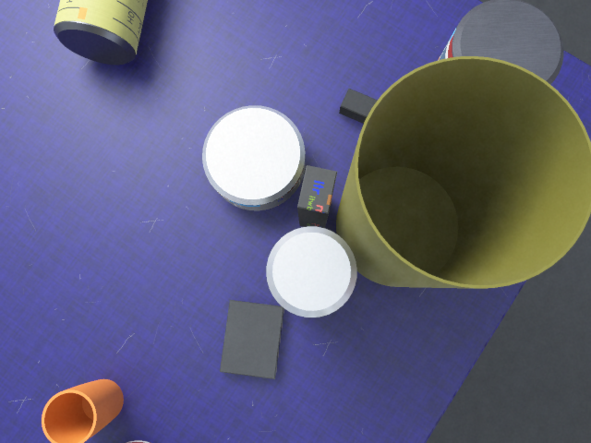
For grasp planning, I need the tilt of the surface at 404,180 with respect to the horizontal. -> 0°
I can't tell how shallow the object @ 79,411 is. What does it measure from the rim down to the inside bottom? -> 5.3 cm
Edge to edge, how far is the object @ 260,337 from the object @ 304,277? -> 0.6 cm
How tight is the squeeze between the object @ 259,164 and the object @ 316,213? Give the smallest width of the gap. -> 0.8 cm
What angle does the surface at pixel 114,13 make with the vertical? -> 45°
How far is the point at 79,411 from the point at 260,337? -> 15.9 cm
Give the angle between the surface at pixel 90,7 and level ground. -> 12°
